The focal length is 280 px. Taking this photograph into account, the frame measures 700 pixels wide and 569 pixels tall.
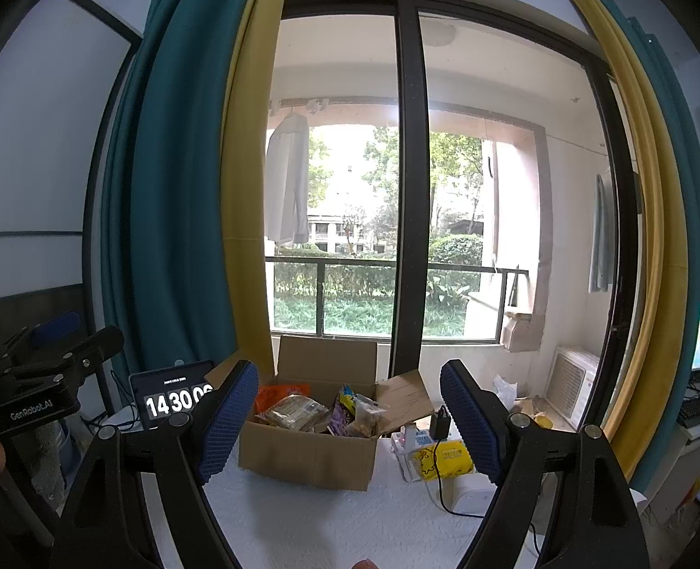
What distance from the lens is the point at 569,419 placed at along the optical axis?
1516 millimetres

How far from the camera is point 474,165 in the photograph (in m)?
1.991

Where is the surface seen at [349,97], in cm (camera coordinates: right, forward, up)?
(-0.1, 171.9, 136.0)

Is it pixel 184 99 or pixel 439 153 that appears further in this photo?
pixel 439 153

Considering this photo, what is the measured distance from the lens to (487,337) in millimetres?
2232

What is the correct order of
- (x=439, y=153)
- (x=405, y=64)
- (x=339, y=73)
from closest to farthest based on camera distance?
1. (x=405, y=64)
2. (x=339, y=73)
3. (x=439, y=153)

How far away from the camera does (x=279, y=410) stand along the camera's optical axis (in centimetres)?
54.5

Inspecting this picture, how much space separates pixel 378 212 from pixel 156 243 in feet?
5.627

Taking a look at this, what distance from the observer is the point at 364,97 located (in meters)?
1.714

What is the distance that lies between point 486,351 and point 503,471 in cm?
233.5

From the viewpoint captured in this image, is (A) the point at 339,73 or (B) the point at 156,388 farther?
(A) the point at 339,73

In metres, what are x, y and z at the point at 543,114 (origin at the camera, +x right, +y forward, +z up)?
(1.702, 1.681, 1.499)

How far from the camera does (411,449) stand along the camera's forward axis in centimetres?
55.6

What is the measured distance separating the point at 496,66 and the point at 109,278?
2.926m

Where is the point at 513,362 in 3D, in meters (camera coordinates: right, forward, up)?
(1.388, 2.033, -0.659)

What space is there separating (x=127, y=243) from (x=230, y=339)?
1.278ft

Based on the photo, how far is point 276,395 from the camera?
60.7 centimetres

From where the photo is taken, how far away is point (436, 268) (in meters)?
2.206

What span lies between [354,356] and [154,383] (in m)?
0.532

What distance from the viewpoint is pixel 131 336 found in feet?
2.015

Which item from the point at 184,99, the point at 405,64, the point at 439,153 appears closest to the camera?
the point at 184,99

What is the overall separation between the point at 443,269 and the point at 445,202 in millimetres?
537
